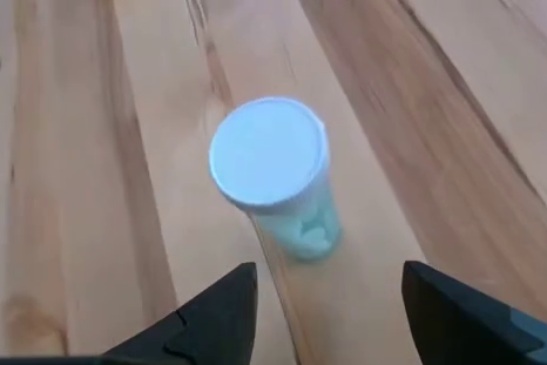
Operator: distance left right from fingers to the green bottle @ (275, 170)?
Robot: left 0.016 m
